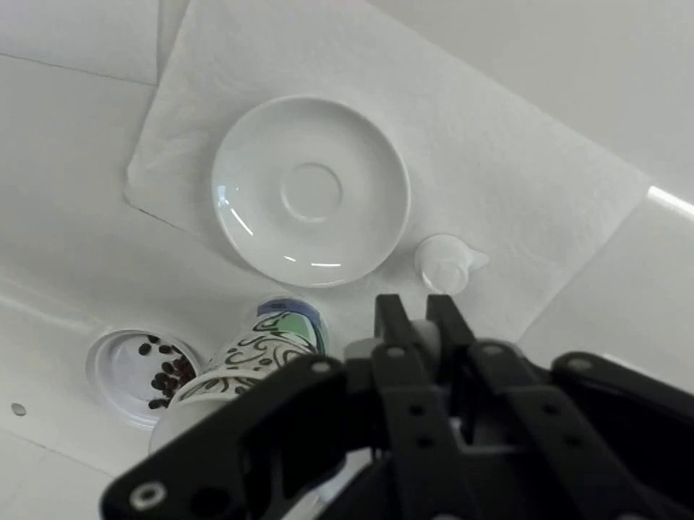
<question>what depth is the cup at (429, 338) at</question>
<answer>around 16.2 centimeters</answer>
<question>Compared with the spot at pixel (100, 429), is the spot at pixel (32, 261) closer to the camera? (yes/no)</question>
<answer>yes</answer>
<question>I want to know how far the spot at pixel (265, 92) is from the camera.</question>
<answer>around 31.4 centimeters</answer>
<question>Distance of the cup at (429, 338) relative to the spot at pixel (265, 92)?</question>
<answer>around 20.9 centimeters</answer>
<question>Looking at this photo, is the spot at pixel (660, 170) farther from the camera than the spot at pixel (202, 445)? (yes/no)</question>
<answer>yes</answer>
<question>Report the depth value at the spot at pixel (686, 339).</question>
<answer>around 34.8 centimeters</answer>
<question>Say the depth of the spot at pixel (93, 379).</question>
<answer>around 40.7 centimeters</answer>
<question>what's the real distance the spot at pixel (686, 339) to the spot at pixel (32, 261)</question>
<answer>around 45.2 centimeters</answer>
